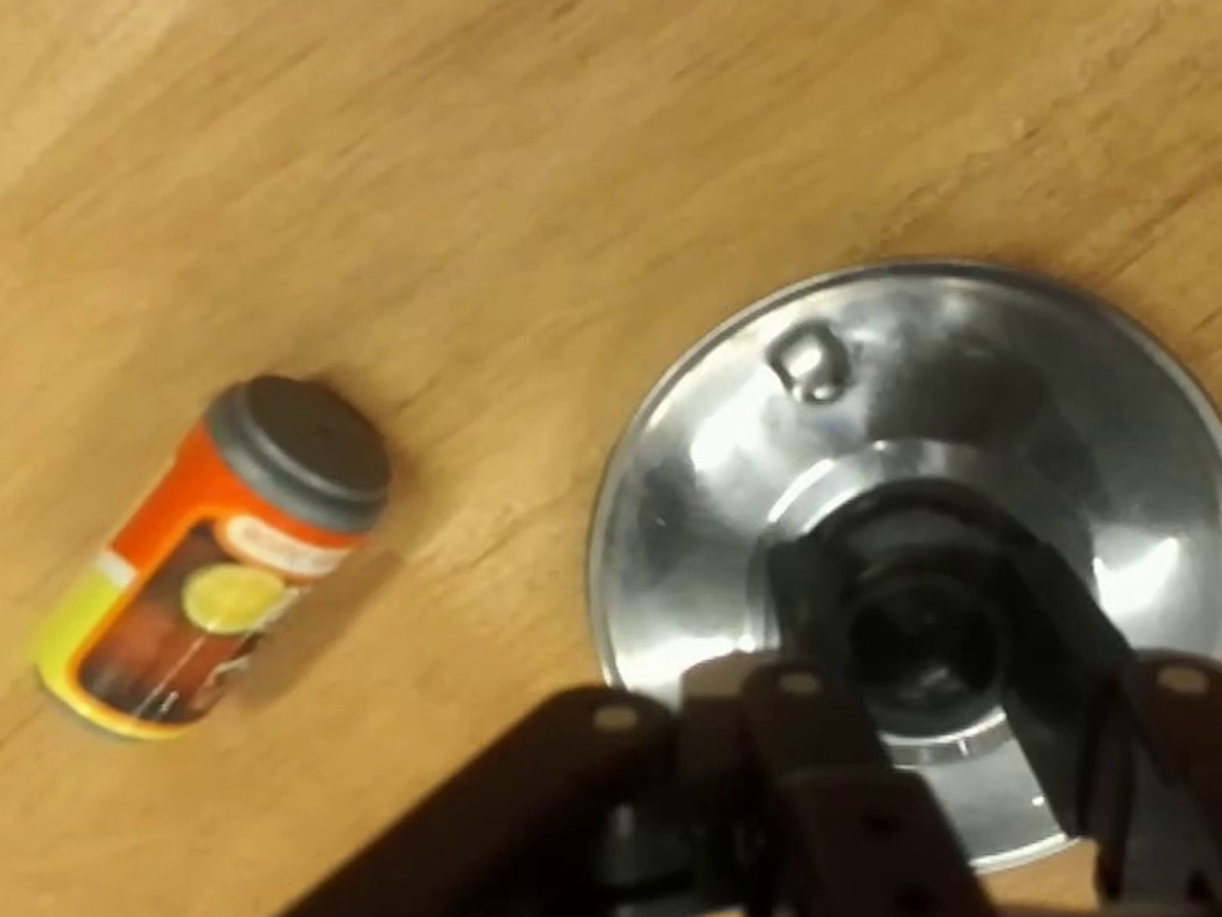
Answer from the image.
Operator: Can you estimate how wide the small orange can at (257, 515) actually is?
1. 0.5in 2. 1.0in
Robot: 2.
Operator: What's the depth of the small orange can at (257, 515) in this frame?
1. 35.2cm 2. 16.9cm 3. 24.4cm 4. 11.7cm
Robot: 2.
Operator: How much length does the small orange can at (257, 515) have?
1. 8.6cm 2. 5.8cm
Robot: 2.
